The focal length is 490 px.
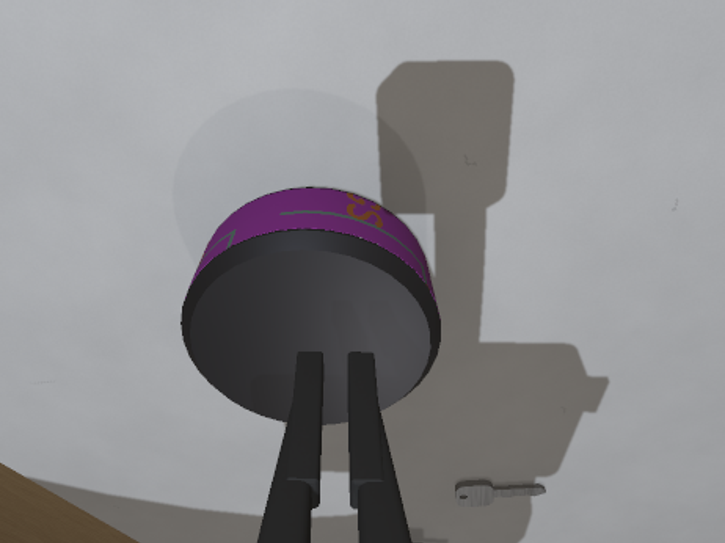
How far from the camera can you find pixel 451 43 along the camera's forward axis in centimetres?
13.7

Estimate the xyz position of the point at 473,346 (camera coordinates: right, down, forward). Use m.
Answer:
(0.045, 0.030, 0.209)

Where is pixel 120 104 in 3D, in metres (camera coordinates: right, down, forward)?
(-0.075, -0.052, 0.144)

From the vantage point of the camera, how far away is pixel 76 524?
1.928 metres

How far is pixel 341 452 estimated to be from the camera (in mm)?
251

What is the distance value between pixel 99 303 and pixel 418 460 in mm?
168

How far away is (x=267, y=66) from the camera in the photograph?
0.456ft

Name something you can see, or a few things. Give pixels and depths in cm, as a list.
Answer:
- can (309,300): 14.7 cm
- key (487,491): 26.7 cm

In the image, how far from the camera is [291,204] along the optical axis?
0.149 meters

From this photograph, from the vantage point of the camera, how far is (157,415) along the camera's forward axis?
0.232 m

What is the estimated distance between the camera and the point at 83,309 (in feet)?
0.632

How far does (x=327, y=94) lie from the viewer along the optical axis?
14.5 centimetres
